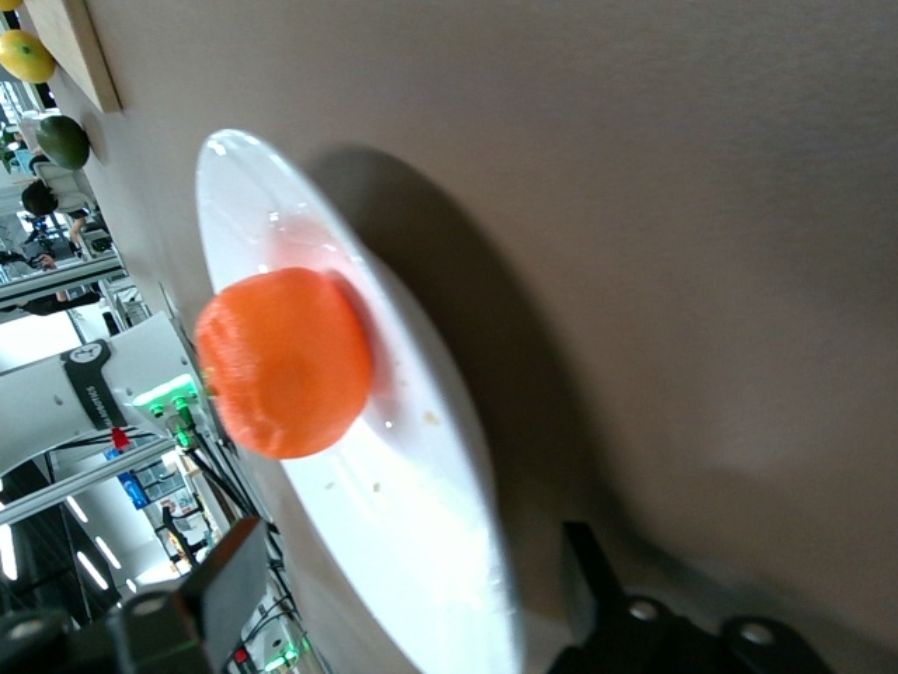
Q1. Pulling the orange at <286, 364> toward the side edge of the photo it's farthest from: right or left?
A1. right

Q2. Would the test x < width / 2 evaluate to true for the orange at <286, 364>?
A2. yes

